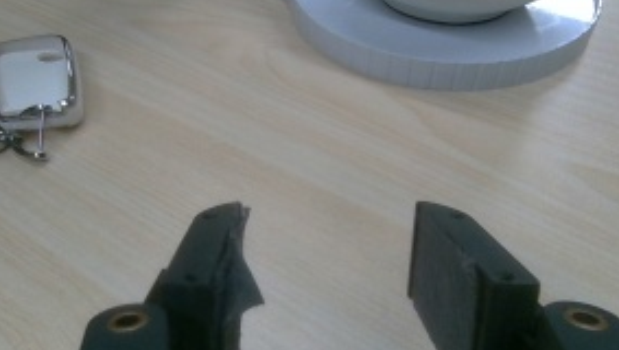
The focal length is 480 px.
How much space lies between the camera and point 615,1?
0.951 feet

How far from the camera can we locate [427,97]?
0.231 meters

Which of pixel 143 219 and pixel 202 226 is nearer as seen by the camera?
pixel 202 226

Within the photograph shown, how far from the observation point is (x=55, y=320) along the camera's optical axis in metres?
0.152

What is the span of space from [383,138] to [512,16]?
0.104 meters

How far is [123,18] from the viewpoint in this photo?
283 mm

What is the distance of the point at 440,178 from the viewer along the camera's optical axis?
0.643ft

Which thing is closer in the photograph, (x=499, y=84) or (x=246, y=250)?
(x=246, y=250)

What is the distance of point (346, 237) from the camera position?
17.6cm

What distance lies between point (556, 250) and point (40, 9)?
31.0 centimetres

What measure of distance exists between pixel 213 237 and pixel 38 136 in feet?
0.552

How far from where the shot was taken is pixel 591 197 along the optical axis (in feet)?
0.620

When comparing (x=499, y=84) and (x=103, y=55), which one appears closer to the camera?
(x=499, y=84)

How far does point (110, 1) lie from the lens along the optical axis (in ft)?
0.978

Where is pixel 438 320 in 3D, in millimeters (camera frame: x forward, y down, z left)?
(90, 28, -24)

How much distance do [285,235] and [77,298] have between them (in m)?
0.076

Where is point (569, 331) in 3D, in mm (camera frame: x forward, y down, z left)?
(65, 21, -35)

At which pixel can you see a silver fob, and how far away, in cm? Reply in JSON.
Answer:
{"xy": [33, 77], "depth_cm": 22.4}
